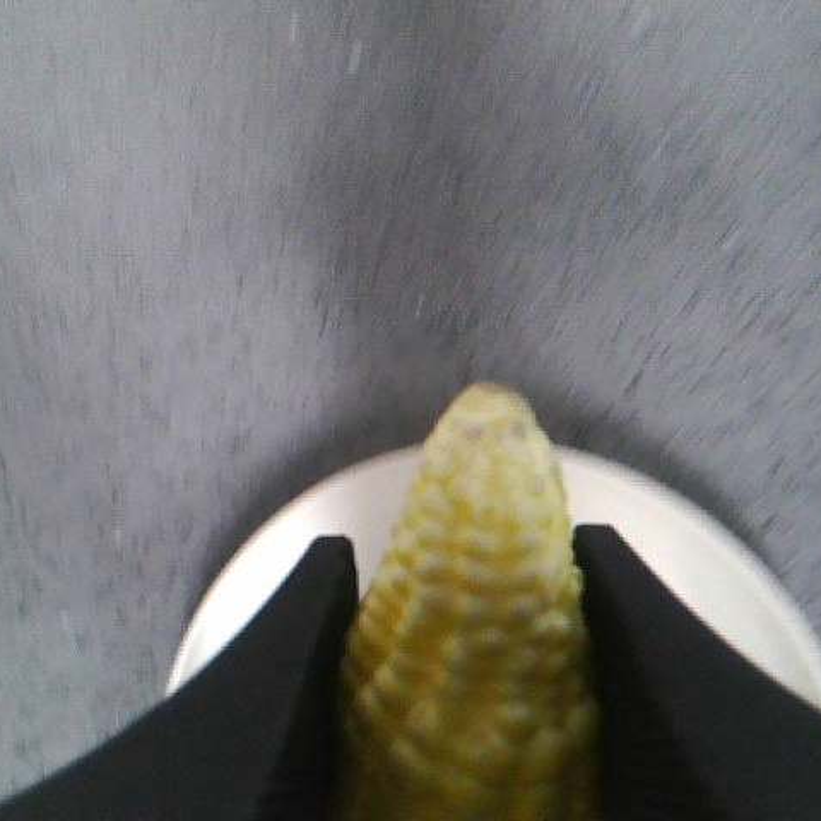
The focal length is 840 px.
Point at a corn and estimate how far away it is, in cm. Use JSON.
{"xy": [467, 700], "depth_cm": 8.0}
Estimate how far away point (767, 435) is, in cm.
26.1
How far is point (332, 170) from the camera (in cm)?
28.7
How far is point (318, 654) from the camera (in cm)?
8.6
